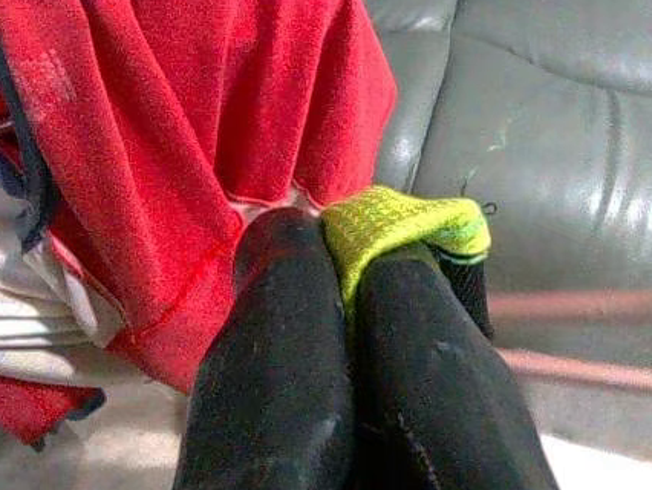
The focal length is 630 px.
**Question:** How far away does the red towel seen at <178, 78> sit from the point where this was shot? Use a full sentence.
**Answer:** From where the picture was taken, the red towel seen at <178, 78> is about 326 mm away.

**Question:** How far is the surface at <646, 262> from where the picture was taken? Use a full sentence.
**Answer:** Seen from the camera, the surface at <646, 262> lies at a depth of 561 mm.

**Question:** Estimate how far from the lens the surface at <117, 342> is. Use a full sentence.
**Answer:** The surface at <117, 342> lies at roughly 419 mm from the camera.

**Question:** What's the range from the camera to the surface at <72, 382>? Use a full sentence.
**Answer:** The surface at <72, 382> sits 459 mm from the camera.

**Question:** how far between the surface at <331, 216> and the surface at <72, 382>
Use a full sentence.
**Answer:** The distance separating the surface at <331, 216> and the surface at <72, 382> is roughly 428 mm.

